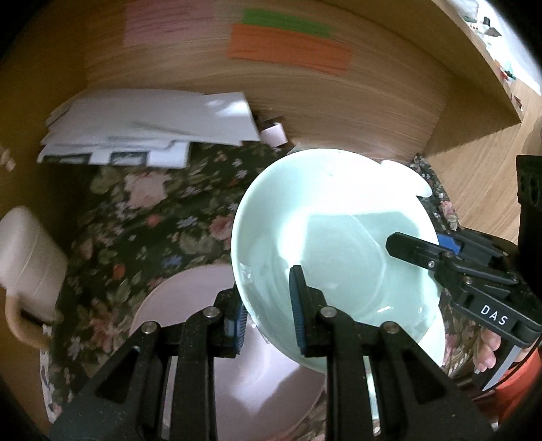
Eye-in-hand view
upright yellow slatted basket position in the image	upright yellow slatted basket not found
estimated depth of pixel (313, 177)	5.9 in
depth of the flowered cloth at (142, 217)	9.8 in
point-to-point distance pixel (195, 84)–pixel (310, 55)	7.7 in
